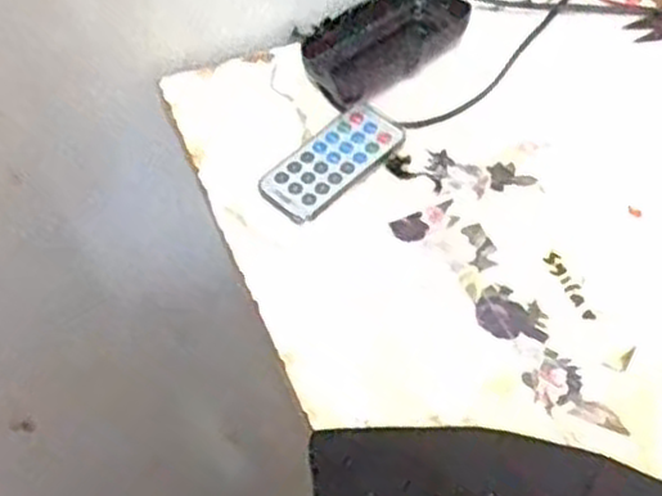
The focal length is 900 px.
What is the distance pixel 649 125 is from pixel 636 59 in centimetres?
5.4

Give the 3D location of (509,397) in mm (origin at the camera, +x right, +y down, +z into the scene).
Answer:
(82, 69, 411)

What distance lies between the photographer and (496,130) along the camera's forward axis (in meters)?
0.52

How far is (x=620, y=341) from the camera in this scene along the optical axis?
1.399 ft

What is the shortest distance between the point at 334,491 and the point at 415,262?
128 millimetres

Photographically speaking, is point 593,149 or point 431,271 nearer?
point 431,271

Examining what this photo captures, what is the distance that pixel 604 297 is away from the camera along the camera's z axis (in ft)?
1.45

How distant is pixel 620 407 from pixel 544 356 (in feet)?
0.14

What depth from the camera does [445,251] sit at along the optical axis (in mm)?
465

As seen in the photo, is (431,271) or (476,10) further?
(476,10)

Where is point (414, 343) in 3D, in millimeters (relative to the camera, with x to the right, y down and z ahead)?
(40, 46, 430)

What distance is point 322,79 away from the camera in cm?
52.5

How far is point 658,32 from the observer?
1.845 ft

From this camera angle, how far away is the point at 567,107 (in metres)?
0.53

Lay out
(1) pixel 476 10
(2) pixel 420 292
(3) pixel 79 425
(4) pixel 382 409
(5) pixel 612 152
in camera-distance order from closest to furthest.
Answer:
(4) pixel 382 409
(2) pixel 420 292
(5) pixel 612 152
(1) pixel 476 10
(3) pixel 79 425

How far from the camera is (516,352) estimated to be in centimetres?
42.5

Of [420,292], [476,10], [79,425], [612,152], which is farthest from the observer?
[79,425]

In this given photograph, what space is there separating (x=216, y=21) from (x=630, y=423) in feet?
1.10

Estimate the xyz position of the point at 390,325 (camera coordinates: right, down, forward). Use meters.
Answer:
(0.029, 0.038, 0.438)

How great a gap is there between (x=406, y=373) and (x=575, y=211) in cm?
13.5

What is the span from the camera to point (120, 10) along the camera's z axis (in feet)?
1.76

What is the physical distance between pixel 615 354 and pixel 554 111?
16.5 centimetres

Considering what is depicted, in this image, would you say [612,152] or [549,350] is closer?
[549,350]
